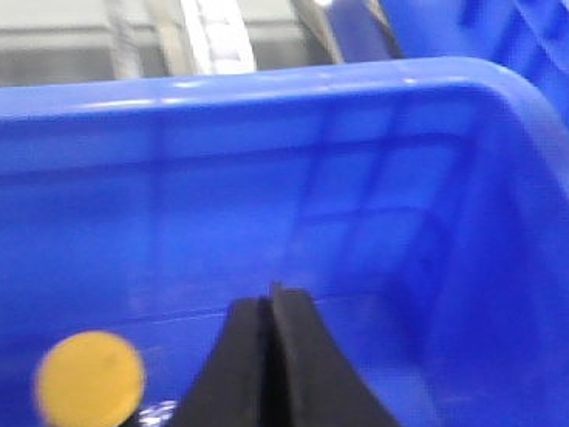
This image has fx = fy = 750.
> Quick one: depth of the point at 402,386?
0.381 m
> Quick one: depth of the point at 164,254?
0.329 m
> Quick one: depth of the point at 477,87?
0.288 m
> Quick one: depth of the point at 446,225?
0.339 m
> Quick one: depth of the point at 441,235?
0.344 m
